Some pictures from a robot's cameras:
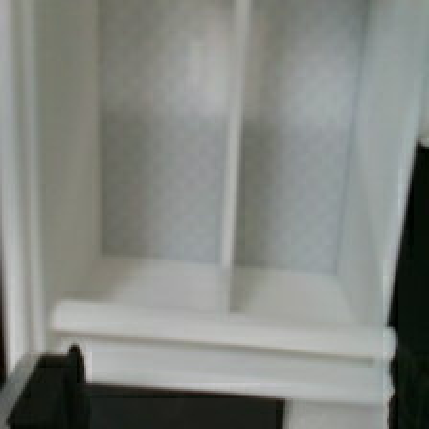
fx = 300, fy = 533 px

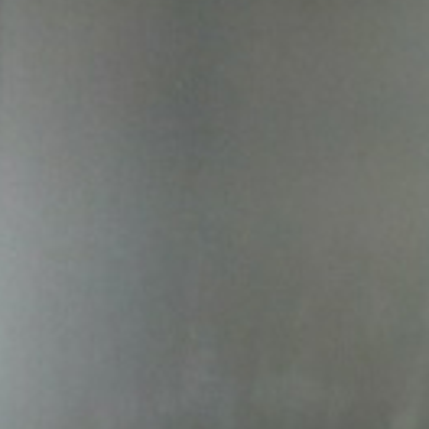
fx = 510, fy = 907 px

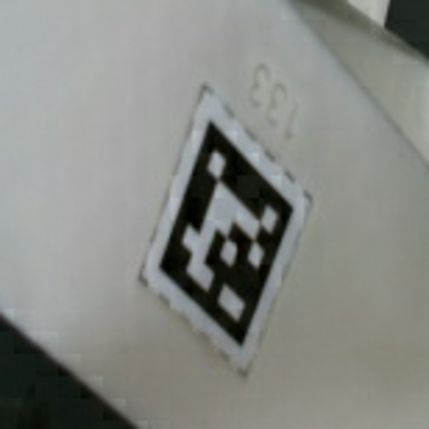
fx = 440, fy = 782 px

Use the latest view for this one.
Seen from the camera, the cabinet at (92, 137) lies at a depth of 8.3 cm.
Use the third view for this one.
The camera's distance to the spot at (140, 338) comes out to 9.1 cm.
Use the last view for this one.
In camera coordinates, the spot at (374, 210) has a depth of 8.8 cm.
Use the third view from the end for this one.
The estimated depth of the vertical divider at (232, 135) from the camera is 14.9 cm.
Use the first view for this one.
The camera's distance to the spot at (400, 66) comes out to 11.7 cm.
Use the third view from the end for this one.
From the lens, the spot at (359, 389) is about 10.9 cm away.
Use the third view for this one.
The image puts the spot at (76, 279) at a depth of 8.8 cm.
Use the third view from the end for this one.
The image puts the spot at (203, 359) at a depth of 10.9 cm.
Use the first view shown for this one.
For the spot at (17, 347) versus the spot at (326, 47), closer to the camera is the spot at (17, 347).
